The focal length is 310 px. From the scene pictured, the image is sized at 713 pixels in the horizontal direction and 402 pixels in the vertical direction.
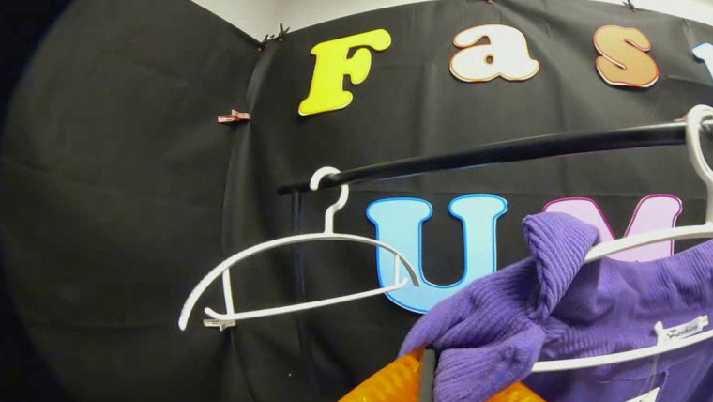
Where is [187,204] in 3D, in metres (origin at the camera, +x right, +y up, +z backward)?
(-0.517, -0.010, -0.799)

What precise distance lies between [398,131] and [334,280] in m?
0.451

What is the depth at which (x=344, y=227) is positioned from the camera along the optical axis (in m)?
0.740

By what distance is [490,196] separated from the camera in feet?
1.941

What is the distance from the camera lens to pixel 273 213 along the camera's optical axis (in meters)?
0.862

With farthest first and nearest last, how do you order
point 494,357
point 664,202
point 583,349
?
point 664,202
point 583,349
point 494,357

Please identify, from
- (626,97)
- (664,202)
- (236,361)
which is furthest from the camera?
(236,361)

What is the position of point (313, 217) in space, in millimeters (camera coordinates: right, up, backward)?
(-116, -49, -802)

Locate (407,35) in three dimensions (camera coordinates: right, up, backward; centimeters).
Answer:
(11.9, 56.6, -76.9)

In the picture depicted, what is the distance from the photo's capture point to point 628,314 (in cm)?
12.6

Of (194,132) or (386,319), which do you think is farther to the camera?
(194,132)

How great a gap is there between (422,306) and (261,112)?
0.826 meters

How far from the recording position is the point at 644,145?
0.402 ft

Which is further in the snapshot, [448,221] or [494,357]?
[448,221]

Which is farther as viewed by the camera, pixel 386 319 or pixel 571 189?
pixel 386 319

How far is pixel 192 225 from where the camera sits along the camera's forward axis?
31.77 inches

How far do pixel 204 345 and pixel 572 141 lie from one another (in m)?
1.027

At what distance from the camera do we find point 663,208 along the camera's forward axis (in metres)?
0.376

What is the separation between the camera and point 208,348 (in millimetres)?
753

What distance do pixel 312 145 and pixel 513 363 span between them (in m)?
0.803

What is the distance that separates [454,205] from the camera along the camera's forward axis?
0.623 metres

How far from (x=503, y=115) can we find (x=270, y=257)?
77.0 cm

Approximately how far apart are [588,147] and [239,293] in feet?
3.132
